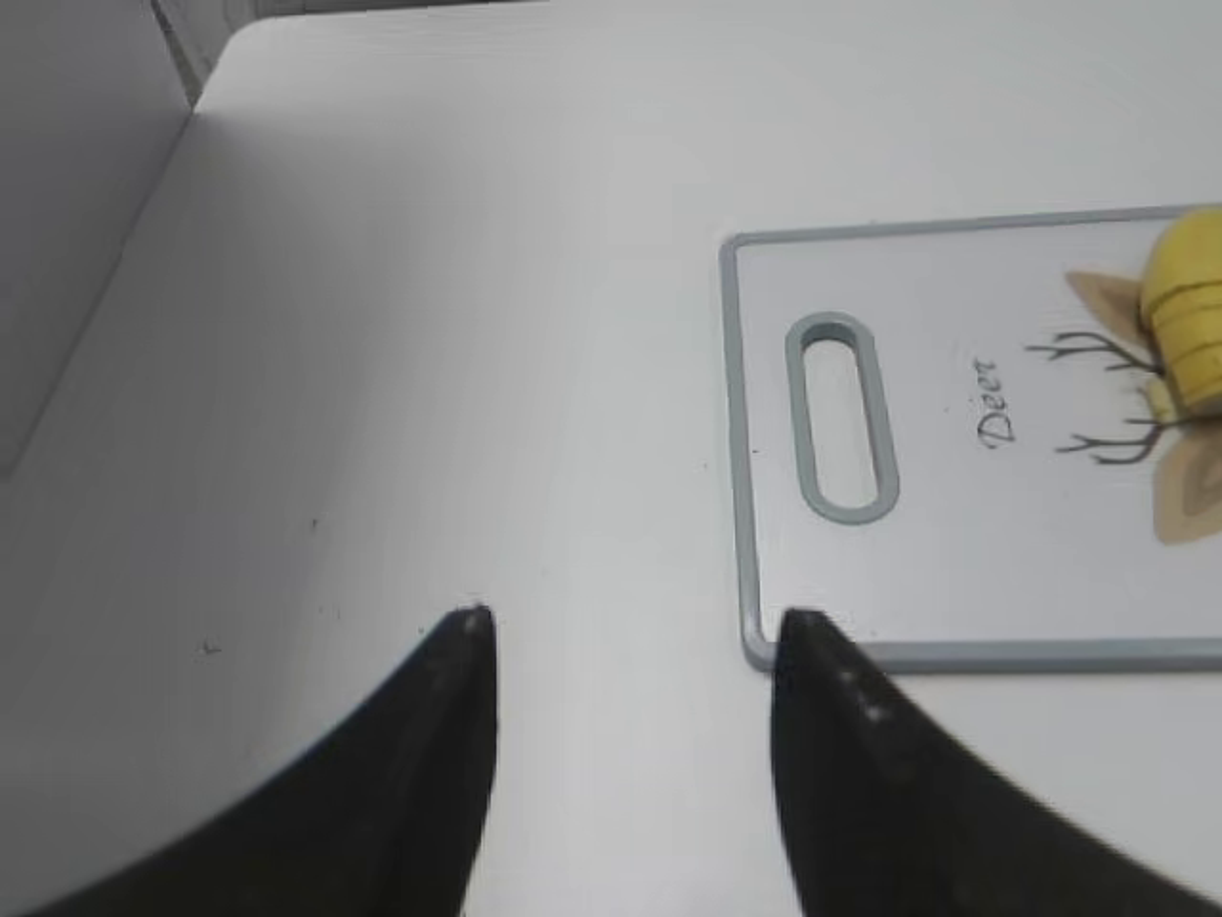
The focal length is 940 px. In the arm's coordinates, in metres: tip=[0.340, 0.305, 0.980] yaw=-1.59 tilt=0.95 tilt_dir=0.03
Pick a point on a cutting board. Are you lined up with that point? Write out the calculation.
Cutting board: at (999, 549)
Spot straight below the gripper: (663, 914)
Offset right in the picture ≈ 0.131 m
Offset up in the picture ≈ 0.126 m
Picture right, in the arm's axes = (cos(yaw), sin(yaw)) = (cos(-1.59), sin(-1.59)) = (-0.019, -1.000)
Picture up, in the arm's axes = (-sin(yaw), cos(yaw)) = (1.000, -0.019)
Move = offset right · picture right + offset up · picture up = 0.131 · (-0.019, -1.000) + 0.126 · (1.000, -0.019) = (0.124, -0.133) m
Goal = tip + move = (0.340, 0.305) + (0.124, -0.133) = (0.464, 0.172) m
Distance to move = √(0.124² + (-0.133)²) = 0.182 m
Lined up (within 0.02 m)? 0.182 ≥ 0.02, so no
